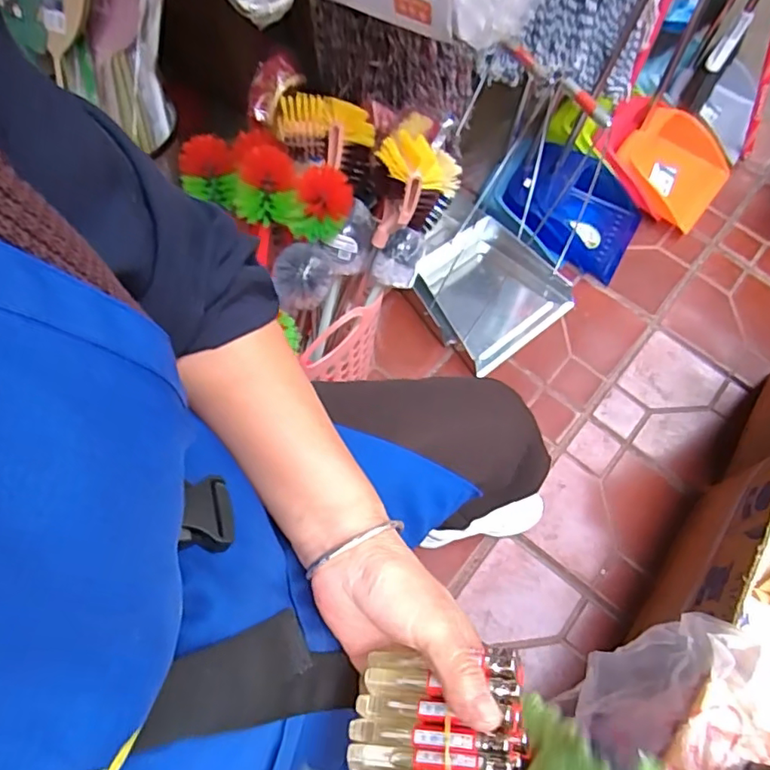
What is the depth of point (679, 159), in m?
1.345
